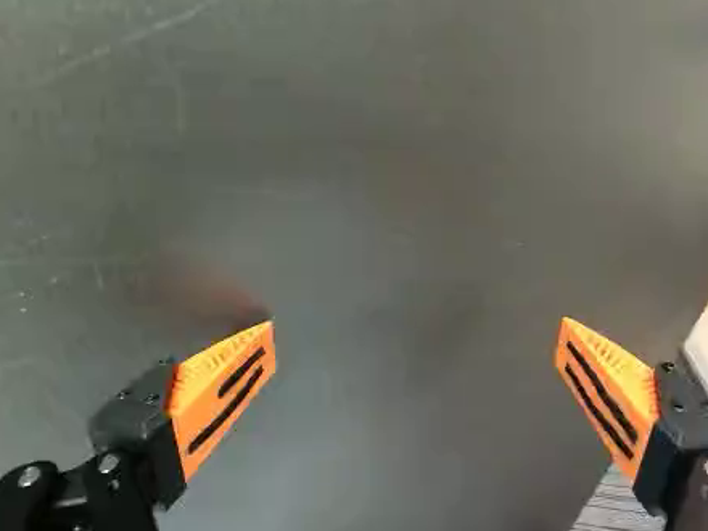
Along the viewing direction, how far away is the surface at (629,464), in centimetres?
around 11.9 cm
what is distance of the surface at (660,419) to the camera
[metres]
around 0.108 m
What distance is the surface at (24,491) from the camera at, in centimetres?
around 11.0 cm
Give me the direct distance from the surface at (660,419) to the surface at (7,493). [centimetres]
around 18.1 cm
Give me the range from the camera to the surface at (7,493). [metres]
around 0.110 m
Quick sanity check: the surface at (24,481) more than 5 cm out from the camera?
yep
